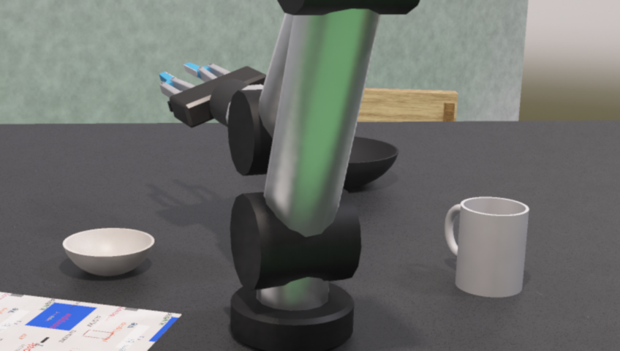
In the real scene, the bowl seen at <108, 246> and the mug seen at <488, 245> are separated by 0.43 m, point to point.
The picture puts the mug seen at <488, 245> at a depth of 1.03 m.
Along the camera's viewing axis, the bowl seen at <108, 246> is 1.13 m out.
Relative to the camera, the surface at <320, 253> sits at a depth of 0.88 m.
The direct distance between the surface at <11, 186> and the surface at <191, 36> works out to 3.06 m.
The camera's distance to the surface at <191, 36> is greater than its distance to the surface at <386, 147> by 2.88 m.
Measured point to point, the surface at <386, 147> and the surface at <320, 253> are 0.66 m apart.
The surface at <541, 151> appears at a camera distance of 1.75 m.
